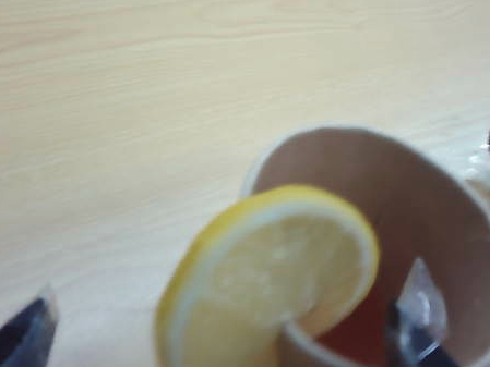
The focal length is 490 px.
Query: moving the gripper 2 cm forward: do the fingertips end up past the paper cup near 452,230?
Result: nope
Query: Is the perpendicular distance from the lemon slice near 265,282 to the gripper's pointing axis at most 2 cm?
Result: yep
Query: To get to the paper cup near 452,230 in this view, which way must the lemon slice near 265,282 slide, left or right?
Result: right
